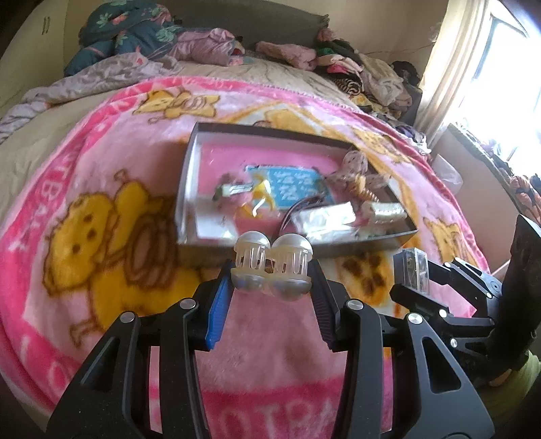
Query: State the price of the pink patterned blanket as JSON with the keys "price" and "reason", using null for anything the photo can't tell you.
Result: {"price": null, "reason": "The photo doesn't show what the blanket cost."}
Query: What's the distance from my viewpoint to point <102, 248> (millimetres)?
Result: 157
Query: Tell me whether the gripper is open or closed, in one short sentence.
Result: The gripper is open.
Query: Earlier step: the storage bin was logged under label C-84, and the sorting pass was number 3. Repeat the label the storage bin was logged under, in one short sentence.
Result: The storage bin was logged under label C-84.
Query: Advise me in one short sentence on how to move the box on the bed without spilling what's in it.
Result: Keep the box level and lift it slowly with support on both sides.
